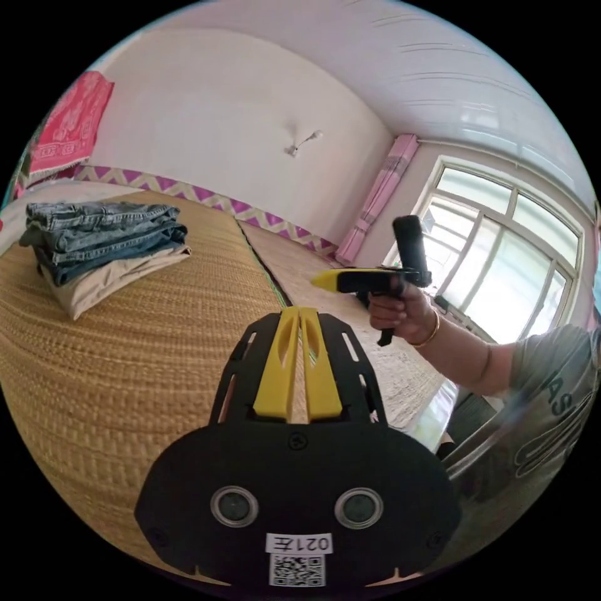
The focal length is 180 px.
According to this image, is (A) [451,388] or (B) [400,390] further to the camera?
(A) [451,388]

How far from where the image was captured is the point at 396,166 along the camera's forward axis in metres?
2.212

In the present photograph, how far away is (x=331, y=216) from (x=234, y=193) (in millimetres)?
1660

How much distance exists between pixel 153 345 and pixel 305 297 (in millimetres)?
680

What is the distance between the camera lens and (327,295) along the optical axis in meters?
1.064

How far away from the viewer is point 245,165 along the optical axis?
1.821 m

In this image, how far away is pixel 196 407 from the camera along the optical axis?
0.216 m

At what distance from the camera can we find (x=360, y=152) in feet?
7.298

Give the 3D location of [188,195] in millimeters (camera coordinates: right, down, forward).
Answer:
(-1477, -1415, 1718)

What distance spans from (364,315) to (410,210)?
7.877 ft

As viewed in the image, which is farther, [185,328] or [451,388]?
[451,388]

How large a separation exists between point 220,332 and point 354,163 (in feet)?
10.849

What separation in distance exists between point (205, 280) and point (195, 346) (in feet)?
0.940

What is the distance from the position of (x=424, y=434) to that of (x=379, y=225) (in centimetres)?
308.6

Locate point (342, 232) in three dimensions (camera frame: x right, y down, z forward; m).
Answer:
(0.733, -1.386, 3.132)

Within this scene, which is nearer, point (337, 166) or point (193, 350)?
point (193, 350)

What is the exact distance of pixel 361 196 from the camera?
9.166 feet

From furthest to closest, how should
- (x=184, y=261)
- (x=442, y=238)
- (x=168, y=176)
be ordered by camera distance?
(x=442, y=238) > (x=168, y=176) > (x=184, y=261)

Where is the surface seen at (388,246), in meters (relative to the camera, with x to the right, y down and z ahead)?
(1.373, -0.949, 2.568)

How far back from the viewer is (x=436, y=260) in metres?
2.181

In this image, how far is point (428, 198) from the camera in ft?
7.123

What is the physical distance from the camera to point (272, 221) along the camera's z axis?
247.6 cm

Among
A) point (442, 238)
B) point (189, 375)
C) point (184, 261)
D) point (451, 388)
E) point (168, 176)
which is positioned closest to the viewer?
point (189, 375)
